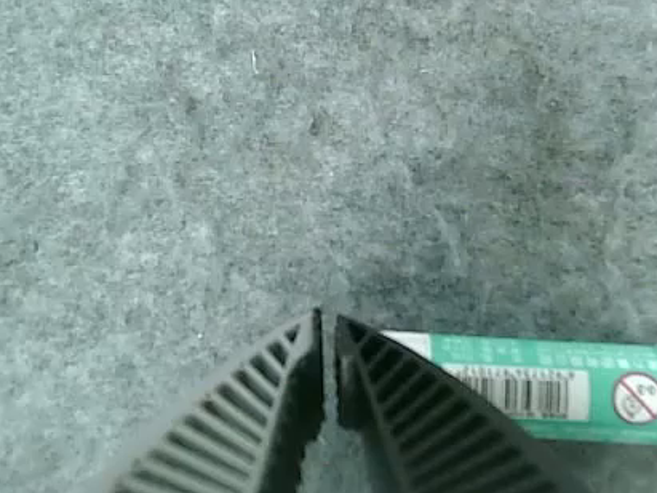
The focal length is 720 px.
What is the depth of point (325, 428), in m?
0.148
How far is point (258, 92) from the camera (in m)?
0.173
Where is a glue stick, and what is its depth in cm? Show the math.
Position in the image: (592, 394)
Opposite edges: (582, 439), (588, 343)
Size in the image = √((588 − 582)² + (439 − 343)²) = 96 px
True size ≈ 1.8 cm
Depth = focal length × true size / size in the image = 720 × 1.8 / 96 = 13.5 cm
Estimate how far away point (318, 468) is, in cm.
14.6
